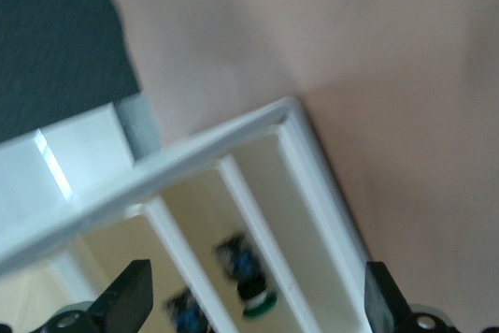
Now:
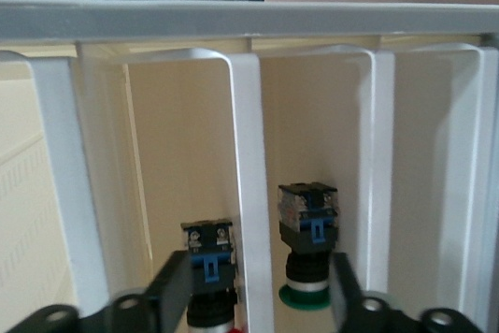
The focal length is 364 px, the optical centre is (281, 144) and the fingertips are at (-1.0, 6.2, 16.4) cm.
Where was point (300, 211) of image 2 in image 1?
[229, 257]
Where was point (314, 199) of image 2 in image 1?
[235, 245]
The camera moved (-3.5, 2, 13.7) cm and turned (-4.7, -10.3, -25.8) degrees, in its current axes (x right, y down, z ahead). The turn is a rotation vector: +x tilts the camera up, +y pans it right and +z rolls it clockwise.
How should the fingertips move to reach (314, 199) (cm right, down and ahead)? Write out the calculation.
In image 1: (235, 245)
Lens distortion: small
With the camera's turn undone = (235, 245) rotated by (4.7, 10.3, 25.8) degrees = (267, 198)
Parallax in x = 267 - 314 = -47 px
Pixels from centre = 267 - 281 = -14 px
Depth = (focal length · move right - pixels from centre · move ahead) / parallax = (364 · (-3.5) - (-14) · 13.7) / (-47) = (-1274 - (-191.8)) / (-47) = -1082.2 / (-47) = 23.0 cm
Right of the camera = (x - centre x) · depth / focal length = (314 - 281) · 23.0 / 364 = 2.1 cm
Down from the camera = (y - centre y) · depth / focal length = (199 - 144) · 23.0 / 364 = 3.5 cm
From the fingertips = (right, down, depth) - fingertips = (2.1, 3.5, 23.0) - (-1.0, 6.2, 16.4) = (3.1, -2.7, 6.6) cm
If I closed now, would that point be between the fingertips? no
